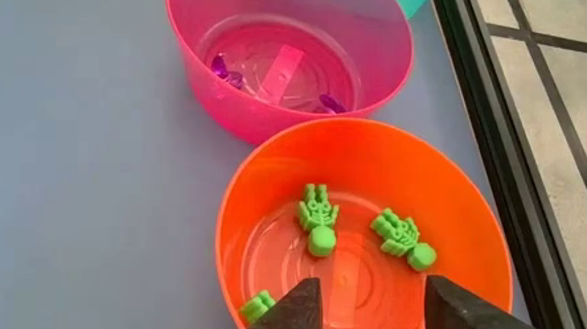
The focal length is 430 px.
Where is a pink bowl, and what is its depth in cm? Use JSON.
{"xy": [303, 46], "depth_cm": 25.1}
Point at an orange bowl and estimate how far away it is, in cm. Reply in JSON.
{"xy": [382, 171], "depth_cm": 20.2}
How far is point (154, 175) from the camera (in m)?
0.194
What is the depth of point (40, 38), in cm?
20.5
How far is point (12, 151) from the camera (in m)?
0.179
